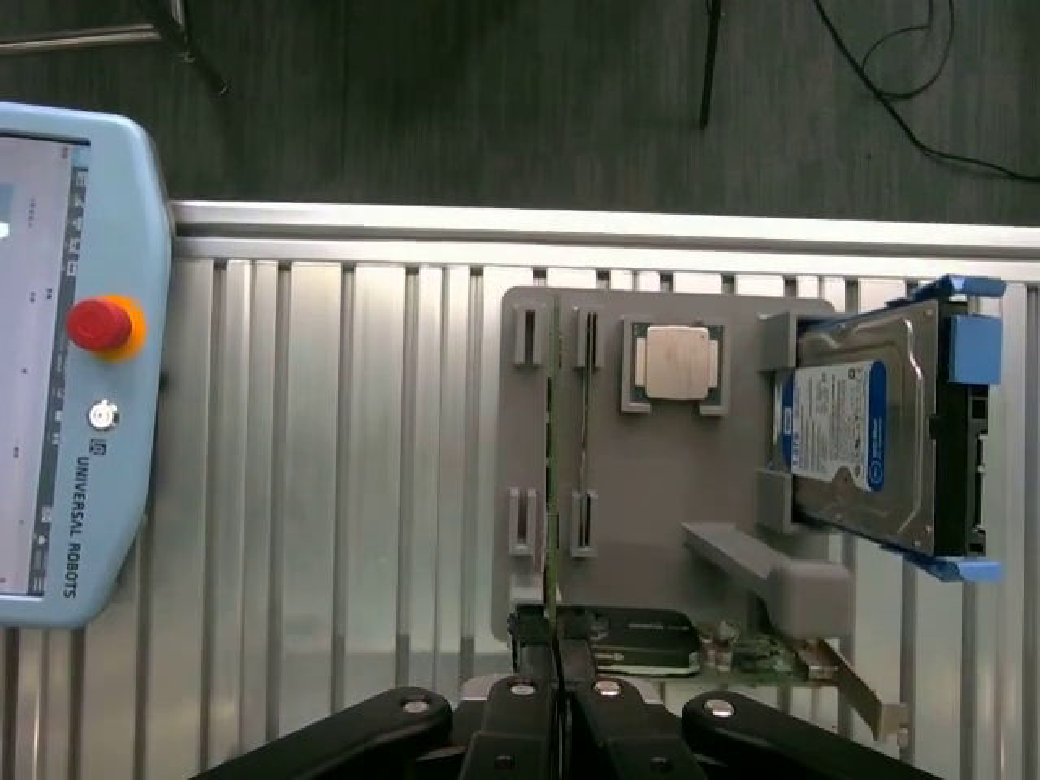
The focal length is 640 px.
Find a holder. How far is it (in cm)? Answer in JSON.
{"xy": [649, 535], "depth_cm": 39.0}
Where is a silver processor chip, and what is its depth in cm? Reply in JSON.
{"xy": [676, 356], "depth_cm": 38.0}
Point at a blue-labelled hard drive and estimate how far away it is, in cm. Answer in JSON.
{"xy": [862, 423], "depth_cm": 29.3}
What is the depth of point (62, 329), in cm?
36.1
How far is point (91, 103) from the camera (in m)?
1.222
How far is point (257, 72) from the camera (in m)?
1.240
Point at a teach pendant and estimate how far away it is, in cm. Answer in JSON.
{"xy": [75, 356], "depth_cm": 35.9}
